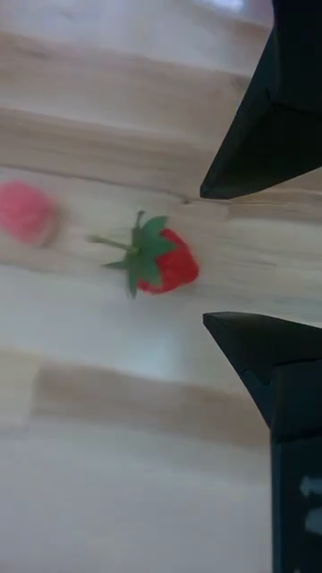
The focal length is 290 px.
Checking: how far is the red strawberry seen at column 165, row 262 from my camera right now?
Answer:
14.3 centimeters
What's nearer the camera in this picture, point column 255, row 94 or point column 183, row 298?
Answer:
point column 255, row 94
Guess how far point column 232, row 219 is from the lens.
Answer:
15.6 centimeters
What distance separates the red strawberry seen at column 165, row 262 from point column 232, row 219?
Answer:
4.5 centimeters
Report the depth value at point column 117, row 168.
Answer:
15.7 centimeters
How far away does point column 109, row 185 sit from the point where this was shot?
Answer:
15.6 centimeters
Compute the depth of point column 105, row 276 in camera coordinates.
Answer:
15.3 centimeters
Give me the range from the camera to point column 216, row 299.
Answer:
15.3 centimeters
